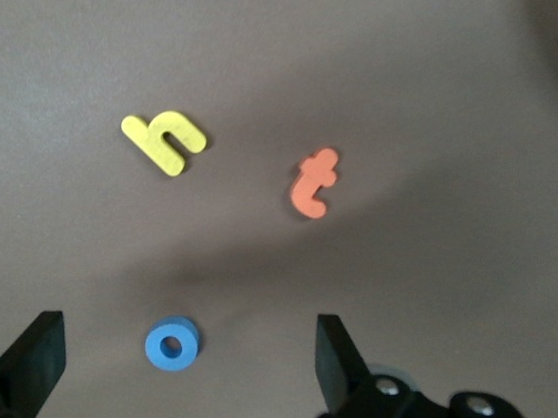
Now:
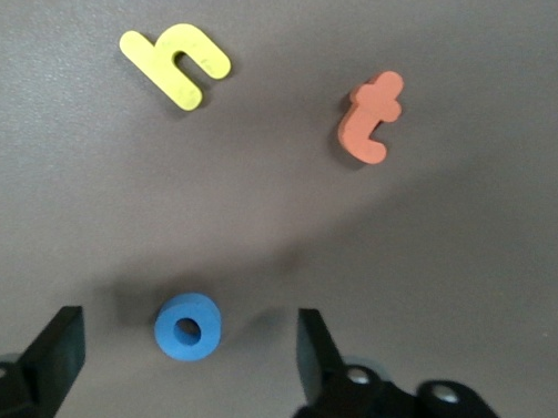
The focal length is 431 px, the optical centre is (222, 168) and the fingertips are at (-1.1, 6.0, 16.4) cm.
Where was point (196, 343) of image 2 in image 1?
[178, 356]
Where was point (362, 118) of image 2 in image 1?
[306, 183]
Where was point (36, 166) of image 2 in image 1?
[52, 215]
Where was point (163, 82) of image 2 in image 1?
[154, 154]
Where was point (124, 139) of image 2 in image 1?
[123, 195]
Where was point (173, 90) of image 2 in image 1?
[161, 160]
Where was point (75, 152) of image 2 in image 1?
[84, 204]
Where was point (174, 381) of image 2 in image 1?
[160, 387]
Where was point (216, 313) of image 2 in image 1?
[195, 332]
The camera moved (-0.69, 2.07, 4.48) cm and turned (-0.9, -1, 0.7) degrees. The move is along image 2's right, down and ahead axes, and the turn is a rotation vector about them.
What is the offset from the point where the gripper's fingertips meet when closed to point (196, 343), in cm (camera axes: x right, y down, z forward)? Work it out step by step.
Same point in image 1: (178, 356)
Lens distortion: small
With the camera's turn undone = (178, 356) rotated by (0.9, 1, -0.7) degrees = (188, 348)
Disparity in x = 188 - 196 = -8 px, too small to triangulate
Depth ≈ 16.0 cm
Right of the camera = (x - centre x) · depth / focal length = (196 - 222) · 16.0 / 431 = -1.0 cm
Down from the camera = (y - centre y) · depth / focal length = (343 - 168) · 16.0 / 431 = 6.5 cm
Offset = (right, down, depth) - fingertips = (-1.0, 6.5, 16.0) - (-1.1, 6.0, 16.4) = (0.1, 0.5, -0.4) cm
If I closed now, would that point be between the fingertips? yes
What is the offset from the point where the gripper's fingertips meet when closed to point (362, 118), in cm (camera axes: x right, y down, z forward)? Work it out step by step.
Same point in image 1: (306, 183)
Lens distortion: small
With the camera's turn undone = (306, 183) rotated by (0.9, 1, -0.7) degrees = (314, 175)
Disparity in y = 175 - 118 = 57 px
Pixels from centre = 175 - 168 = 7 px
Depth = (focal length · move down - pixels from centre · move ahead) / disparity = (431 · 2.07 - 7 · 4.48) / 57 = (892.17 - 31.36) / 57 = 860.81 / 57 = 15.1 cm
Right of the camera = (x - centre x) · depth / focal length = (362 - 222) · 15.1 / 431 = 4.9 cm
Down from the camera = (y - centre y) · depth / focal length = (118 - 168) · 15.1 / 431 = -1.8 cm
Offset = (right, down, depth) - fingertips = (4.9, -1.8, 15.1) - (-1.1, 6.0, 16.4) = (6.0, -7.8, -1.3) cm
If I closed now, would that point be between the fingertips? no
